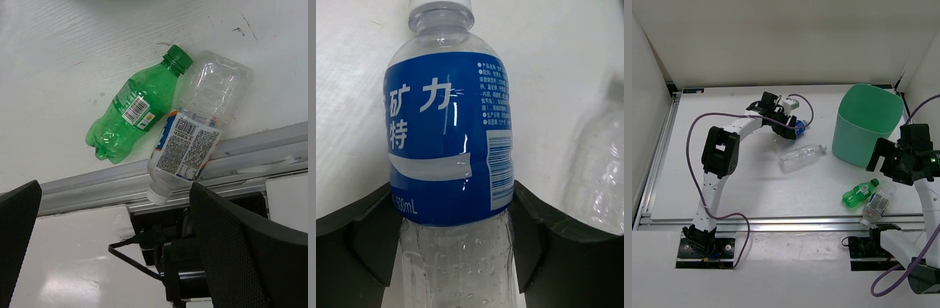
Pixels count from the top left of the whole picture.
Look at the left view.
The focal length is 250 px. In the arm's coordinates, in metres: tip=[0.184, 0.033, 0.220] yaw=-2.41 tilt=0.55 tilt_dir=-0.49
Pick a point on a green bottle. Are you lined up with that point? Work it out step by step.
Green bottle: at (128, 118)
Where the gripper would land: (147, 124)
Offset right in the picture ~ -0.021 m
Offset up in the picture ~ 0.007 m
Picture right, in the arm's axes = (cos(yaw), sin(yaw)) = (cos(-2.41), sin(-2.41)) = (-0.744, -0.668)
Picture up, in the arm's axes = (-sin(yaw), cos(yaw)) = (0.668, -0.744)
Move = offset right * picture right + offset up * picture up = -0.021 * (-0.744, -0.668) + 0.007 * (0.668, -0.744) = (0.020, 0.009) m
New position = tip + move = (0.184, 0.033) + (0.020, 0.009) = (0.204, 0.042) m
Length of the move = sqrt(0.020**2 + 0.009**2) = 0.022 m
Lined up (within 0.02 m)? 0.022 >= 0.02, so no
